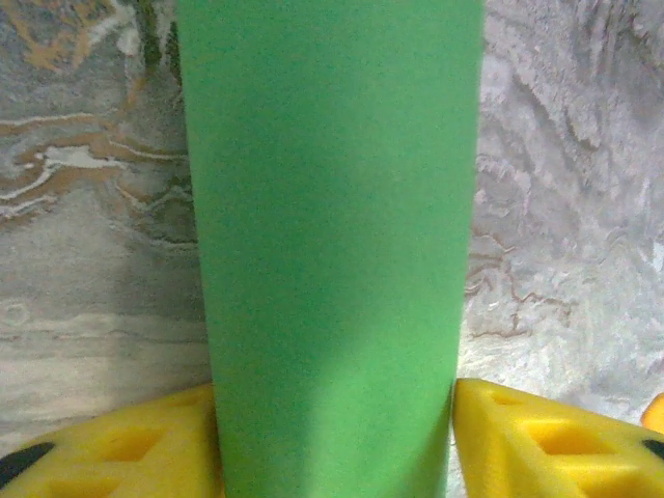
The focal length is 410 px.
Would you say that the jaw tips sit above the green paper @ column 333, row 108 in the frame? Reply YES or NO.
NO
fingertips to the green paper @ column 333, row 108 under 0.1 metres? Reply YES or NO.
YES
